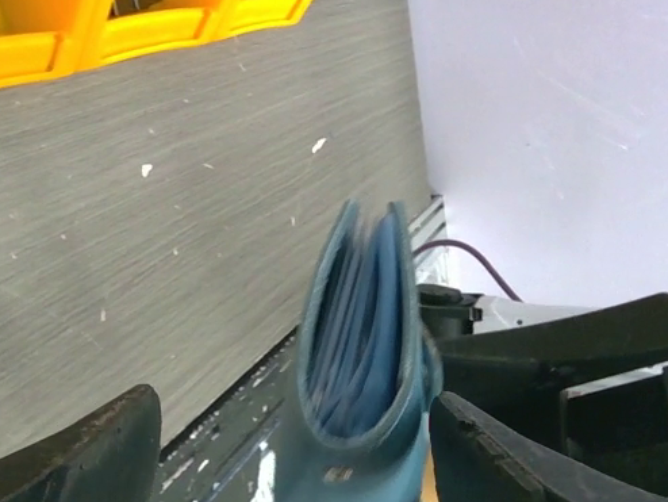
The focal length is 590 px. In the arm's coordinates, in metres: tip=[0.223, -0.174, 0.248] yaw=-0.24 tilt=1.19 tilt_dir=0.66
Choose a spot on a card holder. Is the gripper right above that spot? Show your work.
Card holder: at (363, 386)
Spot straight below the gripper: (291, 391)
Offset right in the image ~ -0.004 m
Offset up in the image ~ 0.004 m
Image right, in the arm's axes = (cos(yaw), sin(yaw)) = (cos(-0.24), sin(-0.24)) = (0.971, -0.238)
Image up, in the arm's axes = (-sin(yaw), cos(yaw)) = (0.238, 0.971)
Move = offset right * image right + offset up * image up = -0.004 * (0.971, -0.238) + 0.004 * (0.238, 0.971) = (-0.003, 0.005) m
New position = tip + move = (0.223, -0.174) + (-0.003, 0.005) = (0.220, -0.169) m
Distance to move = sqrt((-0.003)**2 + 0.005**2) = 0.006 m
Lined up (within 0.02 m)? 0.006 < 0.02, so yes
